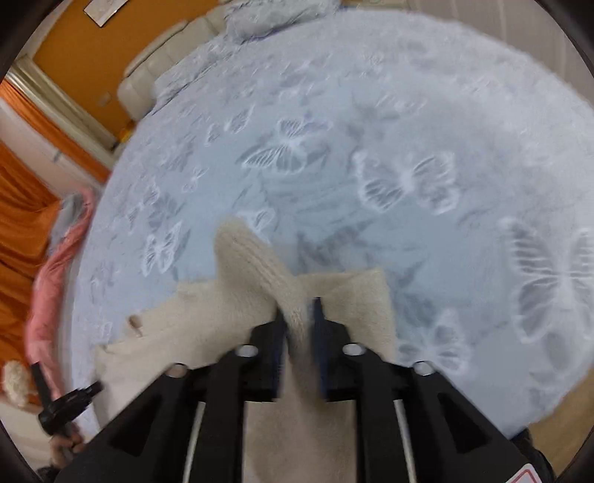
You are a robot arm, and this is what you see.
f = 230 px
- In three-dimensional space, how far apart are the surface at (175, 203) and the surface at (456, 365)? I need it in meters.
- About 0.450 meters apart.
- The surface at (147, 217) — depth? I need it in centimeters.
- Approximately 40.6 centimeters.
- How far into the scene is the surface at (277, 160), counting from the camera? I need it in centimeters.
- About 30.0 centimeters.
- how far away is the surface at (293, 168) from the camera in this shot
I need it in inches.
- It's about 11.0 inches away.
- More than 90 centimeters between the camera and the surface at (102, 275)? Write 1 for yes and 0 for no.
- 0
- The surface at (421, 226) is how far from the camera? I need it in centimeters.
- It's 18.6 centimeters away.
